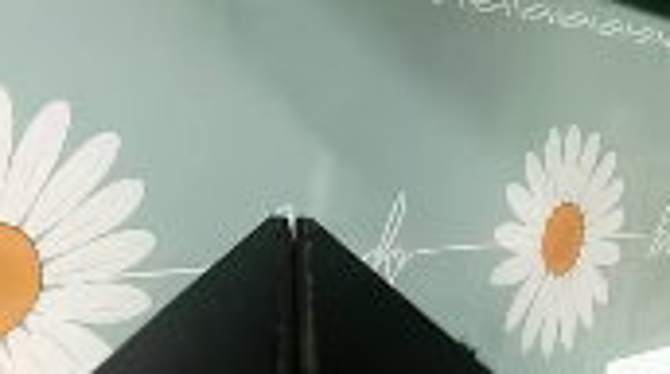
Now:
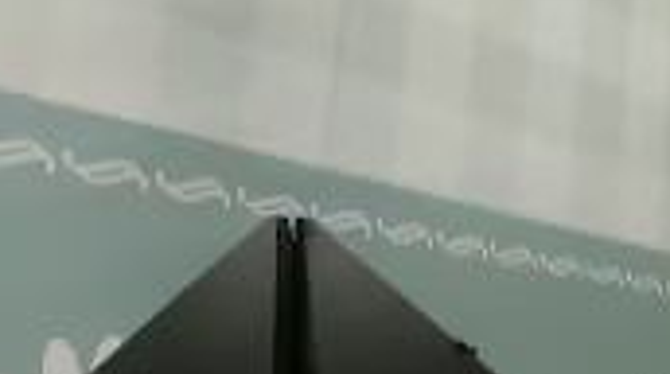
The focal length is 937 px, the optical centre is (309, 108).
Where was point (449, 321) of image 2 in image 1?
[371, 65]
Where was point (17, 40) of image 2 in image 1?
out of view
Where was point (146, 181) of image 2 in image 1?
out of view
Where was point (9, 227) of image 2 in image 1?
out of view
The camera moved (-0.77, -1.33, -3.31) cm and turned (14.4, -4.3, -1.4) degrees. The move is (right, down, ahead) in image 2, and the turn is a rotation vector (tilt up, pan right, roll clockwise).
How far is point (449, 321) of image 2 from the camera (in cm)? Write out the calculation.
In image 1: (371, 65)
Lens distortion: small
With the camera's turn undone = (371, 65) rotated by (-14.4, 4.3, 1.4) degrees = (443, 306)
Disparity in y = 306 − 321 = -15 px
Pixels from centre = 306 − 108 = 198 px
Depth = (focal length × move down − pixels from centre × move ahead) / disparity = (937 × (-1.33) − 198 × (-3.31)) / (-15) = (-1246.21 − (-655.38)) / (-15) = -590.83 / (-15) = 39.4 cm
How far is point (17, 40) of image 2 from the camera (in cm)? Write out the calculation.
In image 1: out of view, so can't triangulate
Estimated depth ≈ 29.9 cm
